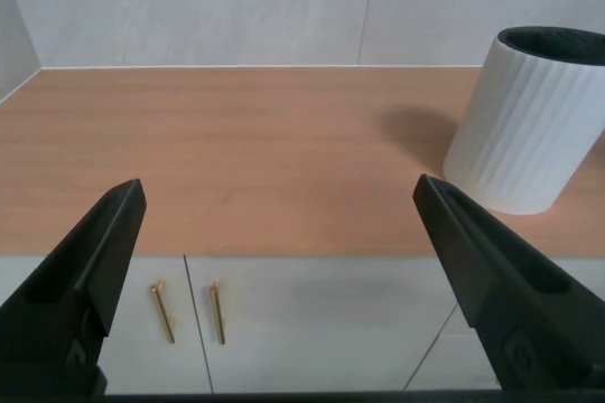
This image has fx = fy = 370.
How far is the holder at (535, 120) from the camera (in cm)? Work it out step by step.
Real size ≈ 24.1 cm
Endpoints: (499, 210), (573, 29)
Apparent size = √((573 − 499)² + (210 − 29)²) = 196 px
Distance from the camera = focal length × real size / apparent size = 370 × 24.1 / 196 = 45.5 cm
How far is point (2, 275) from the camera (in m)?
0.485
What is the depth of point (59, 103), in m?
0.745
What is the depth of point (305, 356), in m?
0.694
